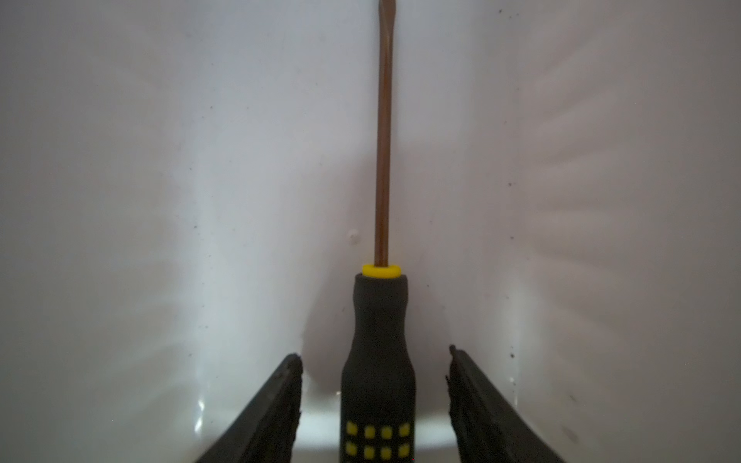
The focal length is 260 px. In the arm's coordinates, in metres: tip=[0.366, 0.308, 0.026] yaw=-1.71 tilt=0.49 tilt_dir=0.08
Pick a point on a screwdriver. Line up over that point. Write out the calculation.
Screwdriver: at (379, 383)
Spot straight below the gripper: (369, 374)
Gap right in the picture ~ 0.004 m
Gap up in the picture ~ 0.003 m
Picture right, in the arm's axes = (cos(yaw), sin(yaw)) = (cos(-1.71), sin(-1.71)) = (-0.139, -0.990)
Picture up, in the arm's axes = (-sin(yaw), cos(yaw)) = (0.990, -0.139)
Move = gap right * picture right + gap up * picture up = 0.004 * (-0.139, -0.990) + 0.003 * (0.990, -0.139) = (0.002, -0.004) m
Target = tip + move = (0.366, 0.308) + (0.002, -0.004) = (0.368, 0.304) m
Length of the move = sqrt(0.002**2 + (-0.004)**2) = 0.004 m
Lined up before the move (within 0.02 m)? 0.004 < 0.02, so yes
